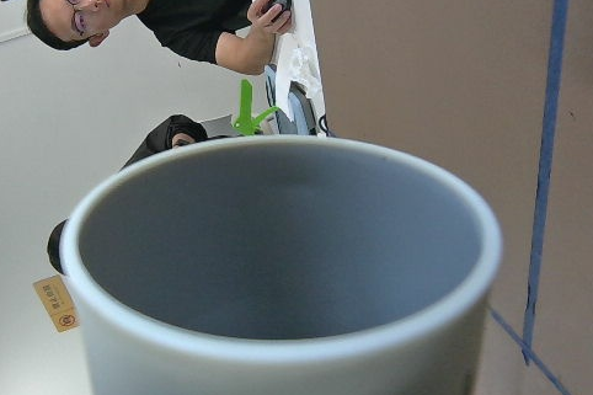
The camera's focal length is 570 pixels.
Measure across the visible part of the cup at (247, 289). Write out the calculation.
Physical size ≈ 8.2 cm
Edges: (69, 289), (490, 289)
Size in the image = 490 − 69 = 421 px
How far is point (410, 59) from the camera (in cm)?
51.4
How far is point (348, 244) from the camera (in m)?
0.147
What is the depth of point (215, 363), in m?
0.081
